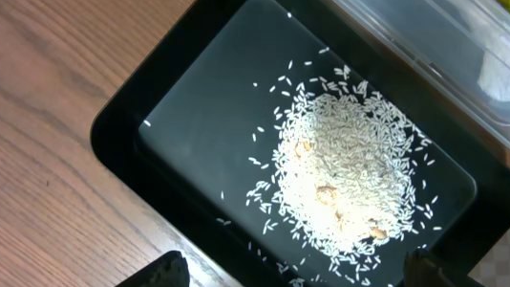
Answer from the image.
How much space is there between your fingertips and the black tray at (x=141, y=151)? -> 20.4 cm
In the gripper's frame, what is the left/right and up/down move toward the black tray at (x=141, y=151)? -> 12.4 cm left; 3.6 cm down
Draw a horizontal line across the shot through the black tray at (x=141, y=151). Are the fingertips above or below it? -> below
